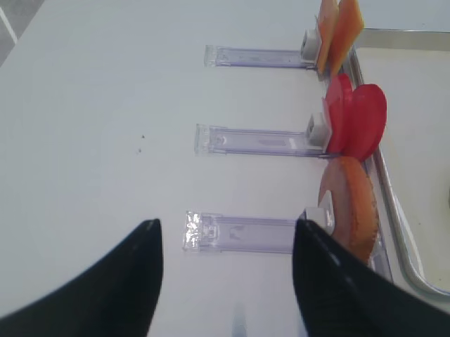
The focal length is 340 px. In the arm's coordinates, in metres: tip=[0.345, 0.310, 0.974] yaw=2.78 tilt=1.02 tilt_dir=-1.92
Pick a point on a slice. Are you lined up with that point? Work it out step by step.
Slice: pixel (344, 178)
Where the gripper would land if lowered vertically: (232, 334)
Gap right in the image ≈ 0.088 m
Gap up in the image ≈ 0.089 m
Image right, in the arm's axes = (cos(yaw), sin(yaw)) = (cos(2.78), sin(2.78)) = (-0.935, 0.354)
Image up, in the arm's axes = (-sin(yaw), cos(yaw)) = (-0.354, -0.935)
Move = gap right * image right + gap up * image up = 0.088 * (-0.935, 0.354) + 0.089 * (-0.354, -0.935) = (-0.114, -0.052) m
Goal = tip + move = (0.345, 0.310) + (-0.114, -0.052) = (0.231, 0.258) m
Length of the move = sqrt((-0.114)^2 + (-0.052)^2) = 0.125 m
Lined up (within 0.02 m)? 0.125 >= 0.02, so no
